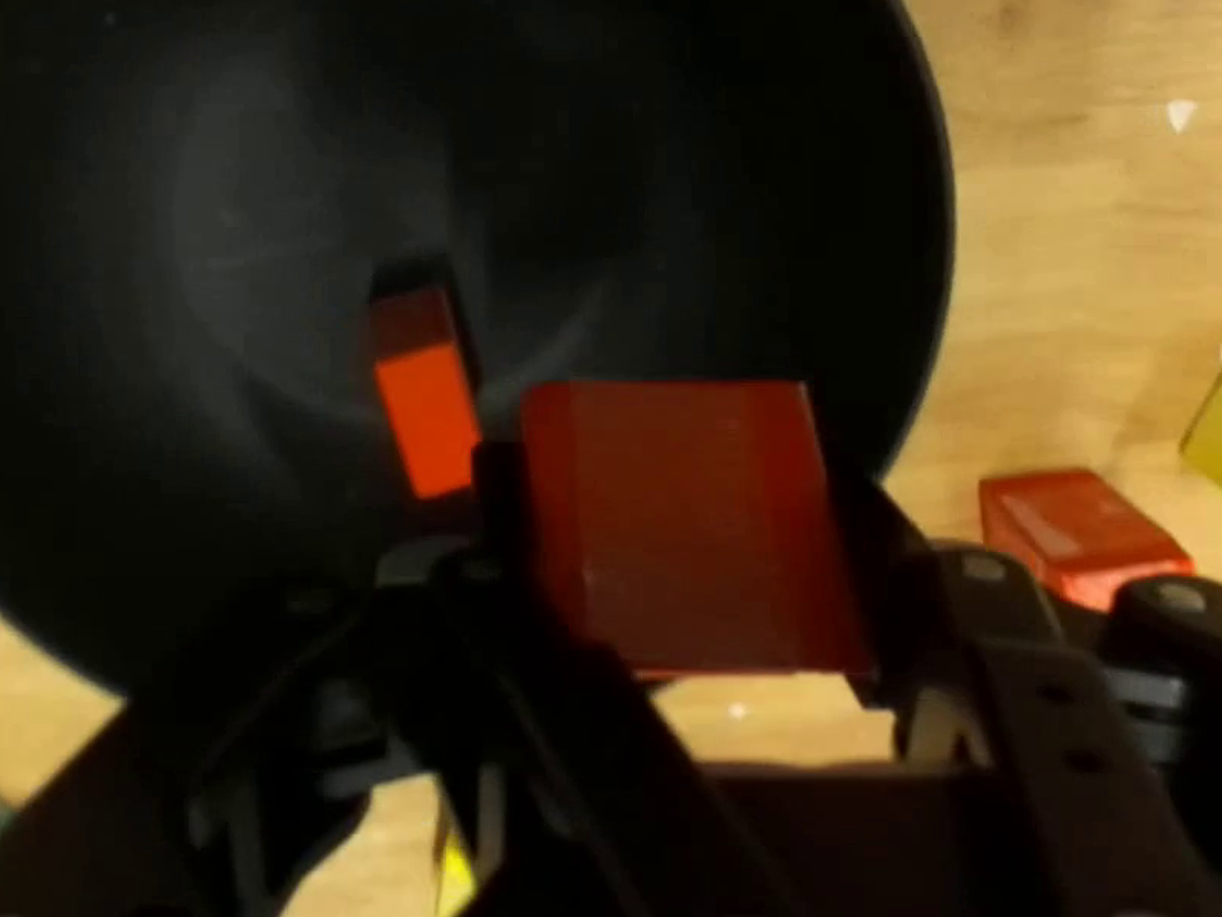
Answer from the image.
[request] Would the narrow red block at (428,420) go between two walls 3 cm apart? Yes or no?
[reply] yes
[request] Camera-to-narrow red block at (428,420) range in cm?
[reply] 22 cm
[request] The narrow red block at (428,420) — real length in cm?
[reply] 4 cm
